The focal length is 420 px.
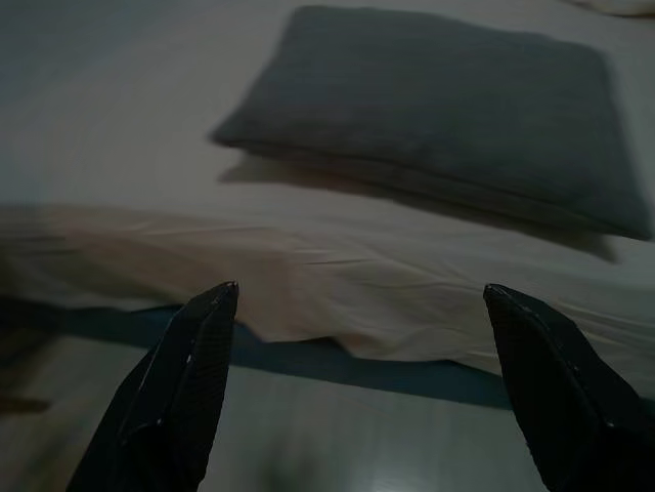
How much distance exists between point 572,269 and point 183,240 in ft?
1.32

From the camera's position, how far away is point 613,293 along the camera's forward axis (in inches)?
15.97

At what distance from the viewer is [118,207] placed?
18.22 inches

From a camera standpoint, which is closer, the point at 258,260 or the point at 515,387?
the point at 515,387

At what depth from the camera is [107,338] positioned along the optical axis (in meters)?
0.82

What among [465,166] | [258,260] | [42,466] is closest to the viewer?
[465,166]

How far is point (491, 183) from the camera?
0.39m

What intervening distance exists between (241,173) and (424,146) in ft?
0.67

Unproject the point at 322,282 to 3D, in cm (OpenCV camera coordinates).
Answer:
(-0.5, 4.6, 44.9)

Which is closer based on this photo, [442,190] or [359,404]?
[442,190]

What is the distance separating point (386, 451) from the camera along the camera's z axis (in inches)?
28.71

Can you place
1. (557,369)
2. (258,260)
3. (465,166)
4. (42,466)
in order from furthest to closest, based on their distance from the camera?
(42,466)
(258,260)
(465,166)
(557,369)

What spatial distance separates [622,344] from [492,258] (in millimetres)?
180

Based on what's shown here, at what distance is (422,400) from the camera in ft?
2.57

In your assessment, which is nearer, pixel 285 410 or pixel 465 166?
pixel 465 166

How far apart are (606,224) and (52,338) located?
999 mm

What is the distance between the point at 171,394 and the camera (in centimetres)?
7.0

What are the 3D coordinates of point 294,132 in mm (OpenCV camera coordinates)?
(-32, -103, 399)

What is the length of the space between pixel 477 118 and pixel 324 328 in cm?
30.4

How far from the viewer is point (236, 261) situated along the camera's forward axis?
1.497ft

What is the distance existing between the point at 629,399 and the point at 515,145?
1.197 feet

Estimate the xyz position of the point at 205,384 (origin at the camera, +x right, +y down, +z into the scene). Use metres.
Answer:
(-0.025, 0.029, 0.083)

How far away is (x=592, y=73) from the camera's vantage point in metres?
0.45
